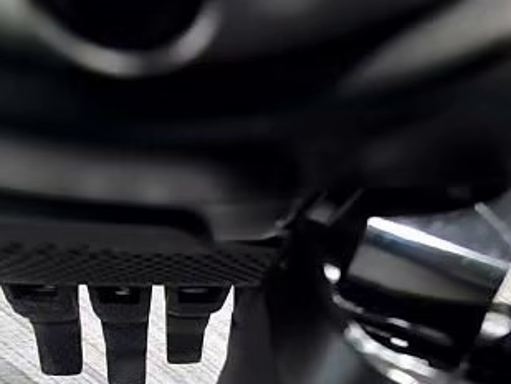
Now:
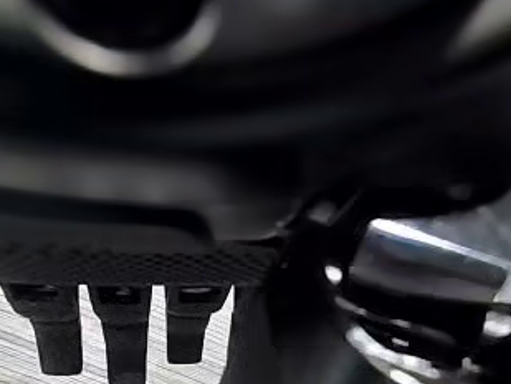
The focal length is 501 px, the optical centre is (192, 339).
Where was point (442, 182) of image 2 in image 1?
on the gripper
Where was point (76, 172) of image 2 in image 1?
on the gripper
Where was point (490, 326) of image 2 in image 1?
on the gripper
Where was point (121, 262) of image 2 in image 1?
on the gripper
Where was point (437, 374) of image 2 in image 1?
on the gripper
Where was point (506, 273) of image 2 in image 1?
on the gripper
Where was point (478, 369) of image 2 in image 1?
on the gripper
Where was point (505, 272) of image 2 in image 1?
on the gripper
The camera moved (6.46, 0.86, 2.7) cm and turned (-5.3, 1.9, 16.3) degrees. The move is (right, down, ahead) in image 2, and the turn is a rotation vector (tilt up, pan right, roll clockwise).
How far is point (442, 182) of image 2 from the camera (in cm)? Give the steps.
Match in image 1: it moves with the camera, so can't triangulate
Depth by eye ~ 6.3 cm
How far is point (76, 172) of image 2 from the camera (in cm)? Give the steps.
Match in image 1: it moves with the camera, so can't triangulate
Depth by eye ~ 6.1 cm
